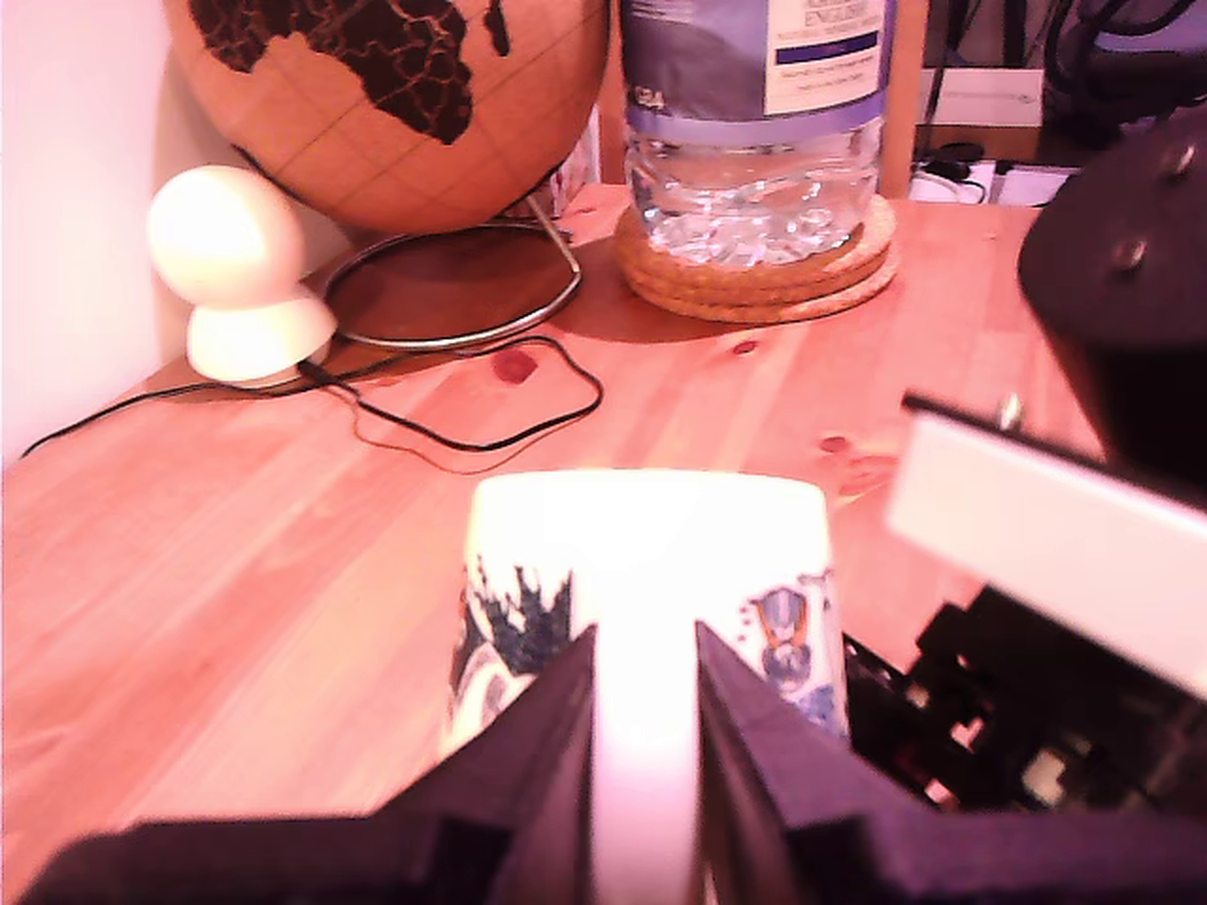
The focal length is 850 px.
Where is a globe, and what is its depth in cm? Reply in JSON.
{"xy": [395, 93], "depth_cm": 42.6}
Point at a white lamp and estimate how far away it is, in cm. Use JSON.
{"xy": [238, 264], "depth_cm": 46.7}
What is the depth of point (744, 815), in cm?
9.2
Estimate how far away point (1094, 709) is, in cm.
17.3
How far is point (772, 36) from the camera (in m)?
0.432
